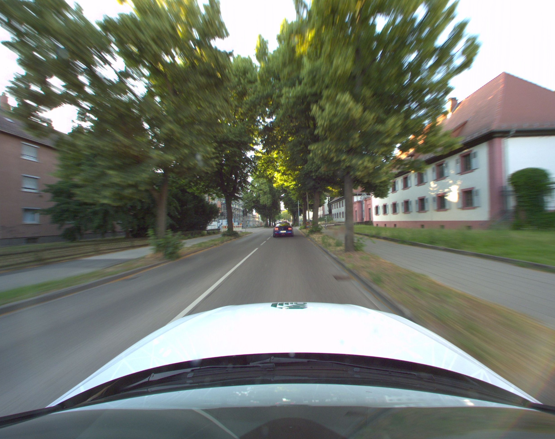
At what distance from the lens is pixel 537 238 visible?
850 centimetres

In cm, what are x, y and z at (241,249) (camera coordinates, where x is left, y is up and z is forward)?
(204, -172, 1265)

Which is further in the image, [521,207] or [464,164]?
[464,164]

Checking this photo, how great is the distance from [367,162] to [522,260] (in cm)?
530

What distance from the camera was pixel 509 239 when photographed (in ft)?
28.1

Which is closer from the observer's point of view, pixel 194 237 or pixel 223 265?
pixel 223 265

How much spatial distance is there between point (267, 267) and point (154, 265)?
4663 mm

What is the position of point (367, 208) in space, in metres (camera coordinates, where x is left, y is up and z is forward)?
(-17.16, 2.11, 41.02)

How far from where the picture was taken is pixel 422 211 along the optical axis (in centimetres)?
2377

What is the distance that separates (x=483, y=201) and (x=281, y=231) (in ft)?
52.1

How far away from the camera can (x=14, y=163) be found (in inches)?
748

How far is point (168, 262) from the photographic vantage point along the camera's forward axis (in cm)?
965

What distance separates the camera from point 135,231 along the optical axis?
19.8 metres

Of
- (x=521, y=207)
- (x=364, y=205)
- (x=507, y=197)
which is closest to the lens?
(x=521, y=207)

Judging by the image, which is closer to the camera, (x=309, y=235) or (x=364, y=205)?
(x=309, y=235)

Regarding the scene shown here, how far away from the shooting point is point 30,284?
20.8ft

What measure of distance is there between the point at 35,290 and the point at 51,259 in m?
4.80

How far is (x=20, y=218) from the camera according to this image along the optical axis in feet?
63.2

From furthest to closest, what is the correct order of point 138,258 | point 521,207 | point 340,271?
1. point 521,207
2. point 138,258
3. point 340,271

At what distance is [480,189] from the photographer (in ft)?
53.6

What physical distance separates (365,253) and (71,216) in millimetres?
21580

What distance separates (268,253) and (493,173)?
680 inches

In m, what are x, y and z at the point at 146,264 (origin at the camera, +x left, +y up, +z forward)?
(5.04, -1.71, 8.68)
